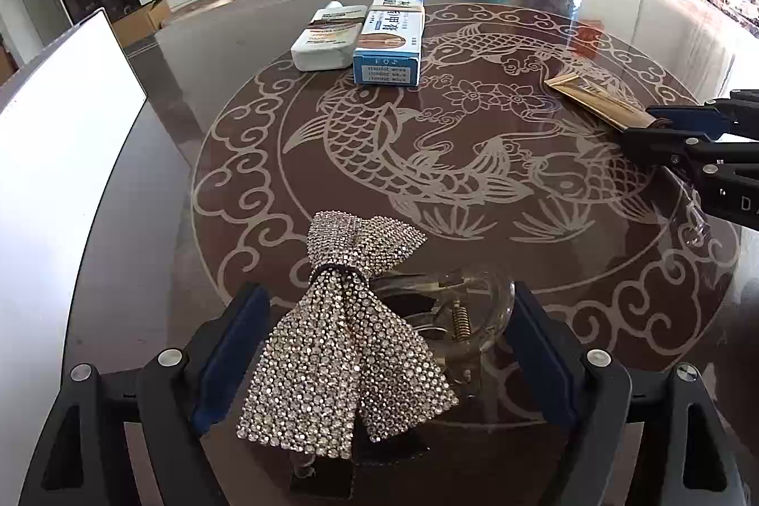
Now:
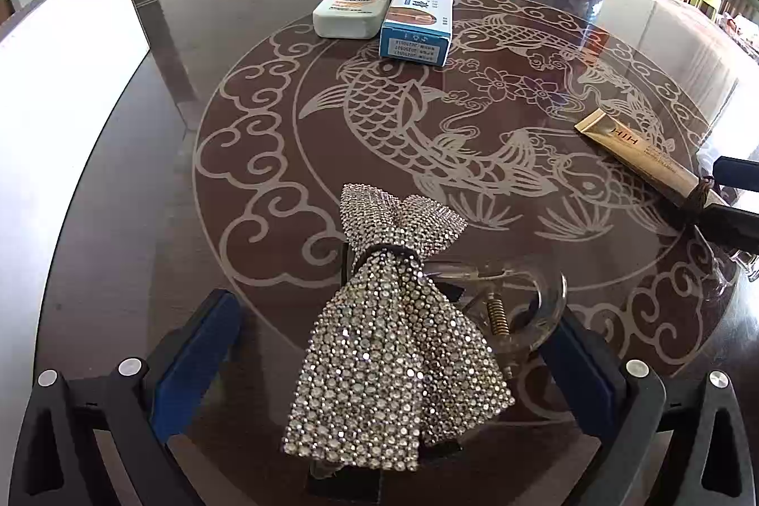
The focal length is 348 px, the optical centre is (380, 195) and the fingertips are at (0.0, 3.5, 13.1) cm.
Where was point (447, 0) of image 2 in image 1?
[417, 19]
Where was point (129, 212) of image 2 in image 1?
[140, 251]
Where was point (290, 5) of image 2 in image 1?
[271, 43]
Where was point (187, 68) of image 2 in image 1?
[193, 109]
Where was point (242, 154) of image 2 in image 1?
[234, 192]
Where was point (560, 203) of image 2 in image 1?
[537, 206]
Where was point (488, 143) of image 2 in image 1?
[461, 156]
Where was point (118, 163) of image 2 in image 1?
[127, 207]
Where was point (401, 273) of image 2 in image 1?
[345, 289]
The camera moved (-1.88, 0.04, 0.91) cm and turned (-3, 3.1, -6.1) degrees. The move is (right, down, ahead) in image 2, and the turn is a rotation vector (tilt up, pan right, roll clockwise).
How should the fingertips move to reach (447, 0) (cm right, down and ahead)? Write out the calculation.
Same point in image 1: (417, 19)
Lens distortion: too large to triangulate
Depth by eye ≈ 21.6 cm
Right of the camera ≈ 4.7 cm
Down from the camera ≈ -13.8 cm
From the fingertips = (right, down, depth) - fingertips = (4.7, -13.8, 21.6) - (0.0, 3.5, 13.1) = (4.7, -17.3, 8.5) cm
Between the fingers? no
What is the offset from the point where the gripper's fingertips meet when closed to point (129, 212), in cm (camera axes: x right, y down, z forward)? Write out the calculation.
Same point in image 1: (140, 251)
Lens distortion: too large to triangulate
Depth by eye ≈ 14.3 cm
Right of the camera ≈ -12.8 cm
Down from the camera ≈ 0.9 cm
From the fingertips = (right, down, depth) - fingertips = (-12.8, 0.9, 14.3) - (0.0, 3.5, 13.1) = (-12.8, -2.6, 1.2) cm
Between the fingers? no
